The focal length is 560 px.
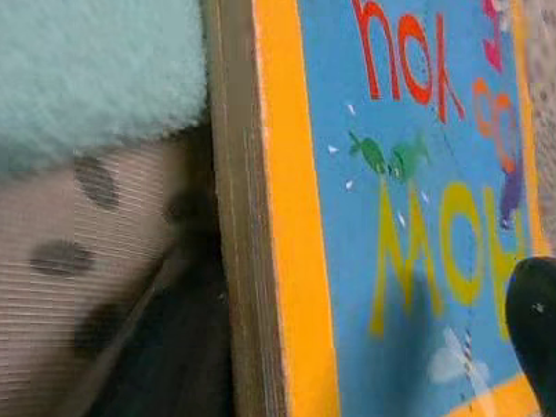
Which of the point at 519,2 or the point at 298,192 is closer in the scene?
the point at 298,192

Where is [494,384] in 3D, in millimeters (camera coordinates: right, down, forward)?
(58, 47, 143)

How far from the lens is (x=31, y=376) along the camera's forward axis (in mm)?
78

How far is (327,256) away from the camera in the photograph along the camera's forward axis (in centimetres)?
9.0

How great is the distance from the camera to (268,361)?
0.079 m

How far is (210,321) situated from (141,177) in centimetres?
2.6

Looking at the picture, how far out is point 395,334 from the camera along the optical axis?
0.104 meters

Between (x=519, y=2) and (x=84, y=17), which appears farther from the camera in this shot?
(x=519, y=2)

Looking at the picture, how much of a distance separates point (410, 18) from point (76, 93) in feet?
0.265

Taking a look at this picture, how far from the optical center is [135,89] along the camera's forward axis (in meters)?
0.080

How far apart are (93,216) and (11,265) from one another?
0.49 inches

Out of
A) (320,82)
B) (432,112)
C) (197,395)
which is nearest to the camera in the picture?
(197,395)

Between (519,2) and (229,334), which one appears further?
(519,2)

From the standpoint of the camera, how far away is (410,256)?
4.49 inches

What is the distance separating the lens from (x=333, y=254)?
91mm

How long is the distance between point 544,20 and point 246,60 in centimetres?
18.9

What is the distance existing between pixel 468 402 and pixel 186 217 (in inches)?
3.28

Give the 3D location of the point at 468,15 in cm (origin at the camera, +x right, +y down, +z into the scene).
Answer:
(5.4, -5.4, 15.6)

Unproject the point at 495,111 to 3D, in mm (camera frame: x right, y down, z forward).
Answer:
(67, -30, 169)

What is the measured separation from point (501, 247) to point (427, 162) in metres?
0.050

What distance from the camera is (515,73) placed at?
0.627 ft

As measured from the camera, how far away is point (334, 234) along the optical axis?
0.092 m

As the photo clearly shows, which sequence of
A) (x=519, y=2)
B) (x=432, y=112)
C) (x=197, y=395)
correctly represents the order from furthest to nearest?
1. (x=519, y=2)
2. (x=432, y=112)
3. (x=197, y=395)
